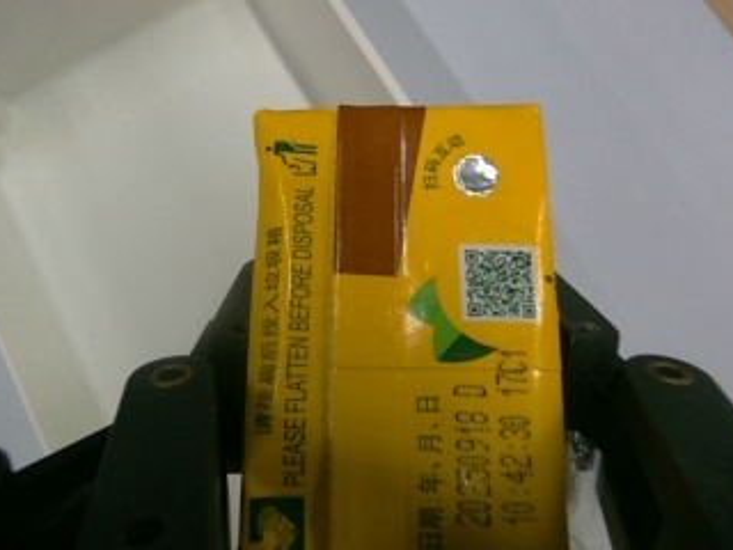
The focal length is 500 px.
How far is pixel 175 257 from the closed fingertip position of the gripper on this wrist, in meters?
0.182

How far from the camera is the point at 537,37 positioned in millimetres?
273

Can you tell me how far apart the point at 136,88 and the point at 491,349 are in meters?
0.276

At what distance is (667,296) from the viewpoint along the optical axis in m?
0.245

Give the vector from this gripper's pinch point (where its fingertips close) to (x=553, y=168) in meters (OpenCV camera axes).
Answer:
(0.089, -0.062, 0.146)

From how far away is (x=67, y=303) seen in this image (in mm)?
256

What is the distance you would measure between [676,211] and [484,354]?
0.233 metres

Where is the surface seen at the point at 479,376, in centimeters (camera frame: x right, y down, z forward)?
(1.6, 1.4, 7.1)

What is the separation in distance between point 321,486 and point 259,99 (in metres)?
0.244

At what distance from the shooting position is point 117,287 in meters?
0.257

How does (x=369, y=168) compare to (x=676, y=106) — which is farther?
(x=676, y=106)

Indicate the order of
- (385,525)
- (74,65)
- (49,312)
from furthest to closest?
(74,65) > (49,312) > (385,525)

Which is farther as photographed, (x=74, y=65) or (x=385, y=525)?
(x=74, y=65)

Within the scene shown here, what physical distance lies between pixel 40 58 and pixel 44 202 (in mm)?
77

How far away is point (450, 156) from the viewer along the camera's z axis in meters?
0.076

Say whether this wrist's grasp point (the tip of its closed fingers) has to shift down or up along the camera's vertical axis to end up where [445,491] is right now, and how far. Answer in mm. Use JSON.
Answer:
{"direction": "down", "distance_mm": 23}

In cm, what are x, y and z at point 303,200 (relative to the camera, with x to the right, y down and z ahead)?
(-1.0, -1.2, 7.7)

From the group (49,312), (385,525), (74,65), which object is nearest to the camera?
(385,525)

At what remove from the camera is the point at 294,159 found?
79 millimetres

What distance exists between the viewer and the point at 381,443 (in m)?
0.069

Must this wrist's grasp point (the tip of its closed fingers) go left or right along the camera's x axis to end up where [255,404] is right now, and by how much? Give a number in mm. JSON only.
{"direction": "left", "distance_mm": 24}

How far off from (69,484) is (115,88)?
0.268 meters

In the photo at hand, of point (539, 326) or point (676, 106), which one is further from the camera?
point (676, 106)

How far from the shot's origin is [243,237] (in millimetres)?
258

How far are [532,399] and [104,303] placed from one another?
0.244 metres

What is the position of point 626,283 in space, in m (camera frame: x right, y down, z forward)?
(0.129, 0.004, 0.247)

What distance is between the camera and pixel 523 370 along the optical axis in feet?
0.233
